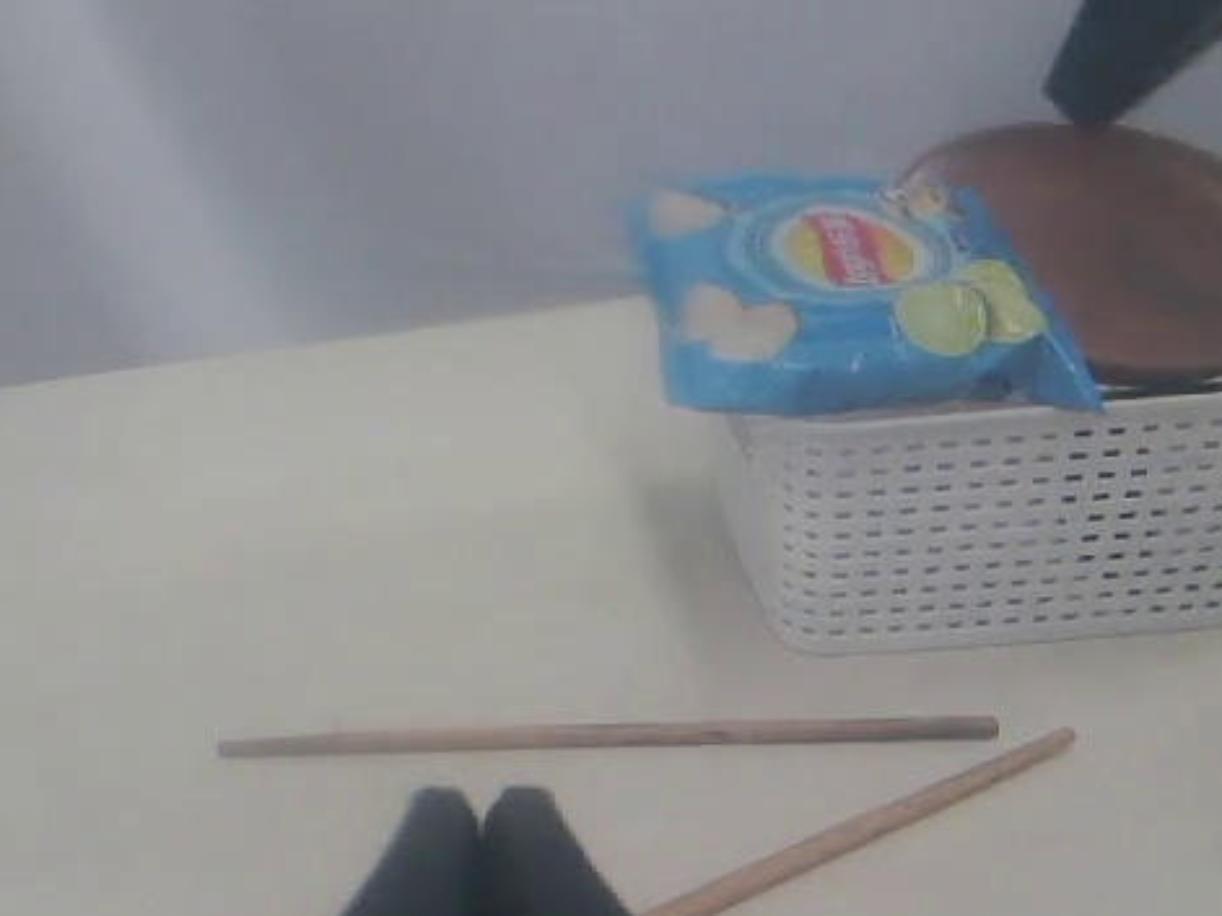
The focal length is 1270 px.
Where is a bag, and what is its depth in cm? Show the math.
Pixel: (844, 289)
Edge pixels: (651, 298), (1035, 288)
Size in pixels = √((1035 − 651)² + (298 − 288)²) = 384 px
True size ≈ 11.5 cm
Distance from the camera = focal length × true size ÷ size in pixels = 1270 × 11.5 ÷ 384 = 38.0 cm
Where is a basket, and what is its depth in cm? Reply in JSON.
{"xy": [1013, 520], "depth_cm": 39.8}
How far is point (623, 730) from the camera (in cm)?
40.6
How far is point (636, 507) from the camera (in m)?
0.51
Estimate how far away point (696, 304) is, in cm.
39.6
